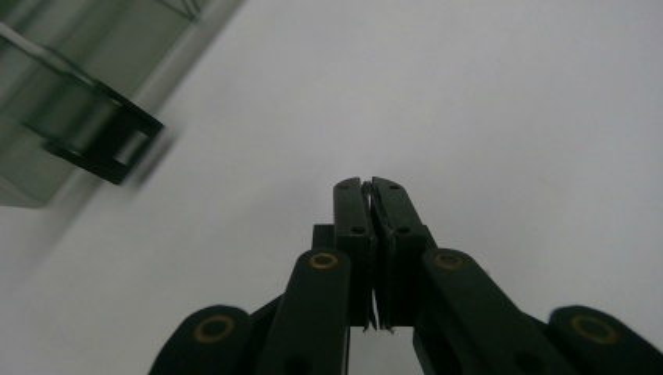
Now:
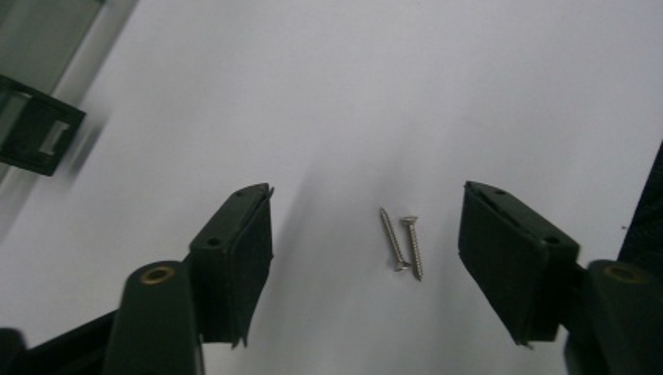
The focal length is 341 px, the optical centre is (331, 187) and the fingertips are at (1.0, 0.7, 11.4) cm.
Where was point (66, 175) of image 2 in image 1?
[132, 185]
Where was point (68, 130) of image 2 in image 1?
[143, 141]
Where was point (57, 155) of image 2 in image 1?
[129, 165]
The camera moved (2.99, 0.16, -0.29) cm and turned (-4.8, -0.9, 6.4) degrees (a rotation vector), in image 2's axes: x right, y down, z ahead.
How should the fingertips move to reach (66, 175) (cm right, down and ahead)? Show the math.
Match in image 1: (132, 185)
Lens distortion: small
Without the rotation = (132, 185) rotated by (4.8, 0.9, -6.4) degrees = (138, 178)
Shift in x = 138 - 66 = 72 px
Pixels from centre = 138 - 331 = -193 px
Depth = (focal length × move right - pixels from centre × move ahead) / shift = (341 × 2.99 - (-193) × (-0.29)) / 72 = (1019.59 - 55.97) / 72 = 963.62 / 72 = 13.4 cm
Right of the camera ≈ -10.6 cm
Down from the camera ≈ -0.5 cm
Offset = (right, down, depth) - fingertips = (-10.6, -0.5, 13.4) - (1.0, 0.7, 11.4) = (-11.6, -1.2, 2.0) cm
Would closing now pinch that exact spot? no
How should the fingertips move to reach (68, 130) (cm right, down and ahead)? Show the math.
Match in image 1: (143, 141)
Lens distortion: small
Without the rotation = (143, 141) rotated by (4.8, 0.9, -6.4) degrees = (142, 133)
Shift in x = 142 - 68 = 74 px
Pixels from centre = 142 - 331 = -189 px
Depth = (focal length × move right - pixels from centre × move ahead) / shift = (341 × 2.99 - (-189) × (-0.29)) / 74 = (1019.59 - 54.81) / 74 = 964.78 / 74 = 13.0 cm
Right of the camera ≈ -10.2 cm
Down from the camera ≈ -2.2 cm
Offset = (right, down, depth) - fingertips = (-10.2, -2.2, 13.0) - (1.0, 0.7, 11.4) = (-11.2, -2.9, 1.6) cm
Would closing now pinch that exact spot? no
